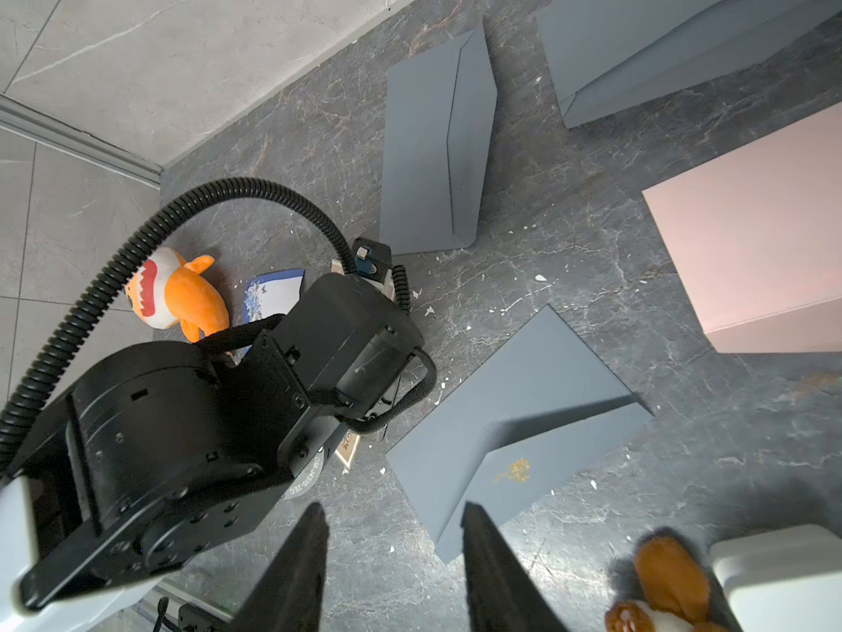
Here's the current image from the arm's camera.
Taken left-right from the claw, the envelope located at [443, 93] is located 4 centimeters to the right.
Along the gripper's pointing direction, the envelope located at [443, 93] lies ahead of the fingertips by 38 centimeters.
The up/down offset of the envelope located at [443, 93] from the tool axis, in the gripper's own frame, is 12 centimeters up.
